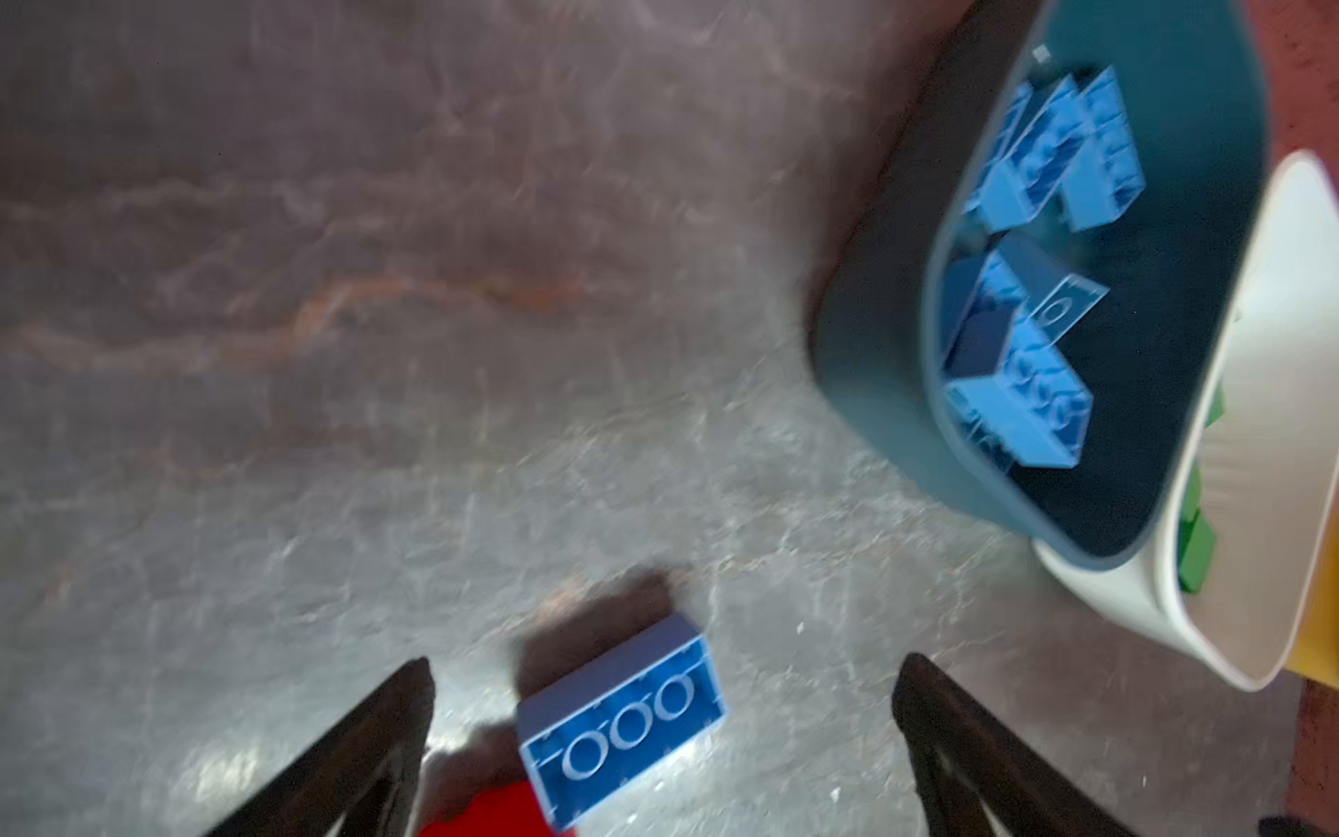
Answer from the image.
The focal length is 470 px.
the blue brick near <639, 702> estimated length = 6.5 cm
